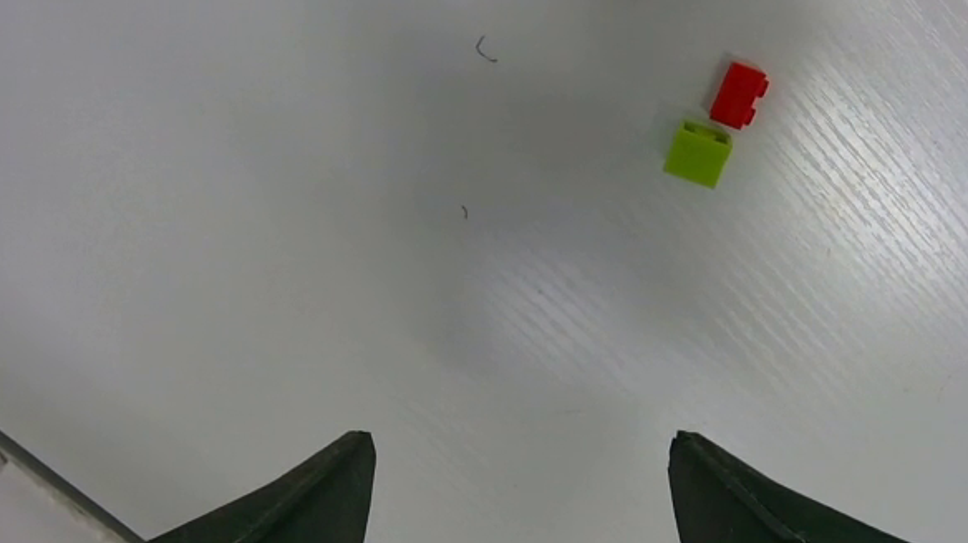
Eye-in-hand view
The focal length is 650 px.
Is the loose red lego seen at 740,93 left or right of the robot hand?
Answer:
Right.
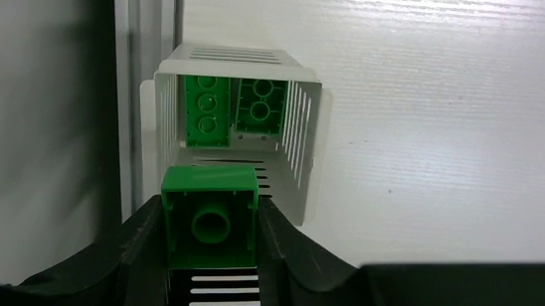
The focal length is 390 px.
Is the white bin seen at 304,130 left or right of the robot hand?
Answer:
Right.
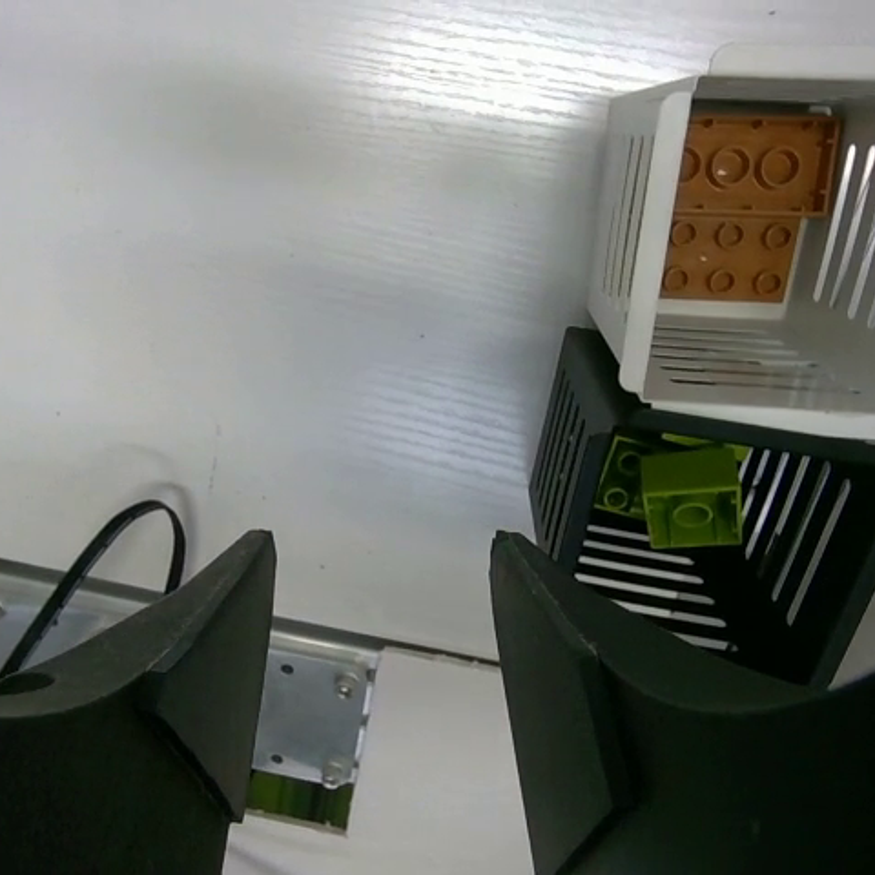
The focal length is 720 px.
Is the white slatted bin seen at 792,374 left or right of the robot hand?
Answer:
Right.
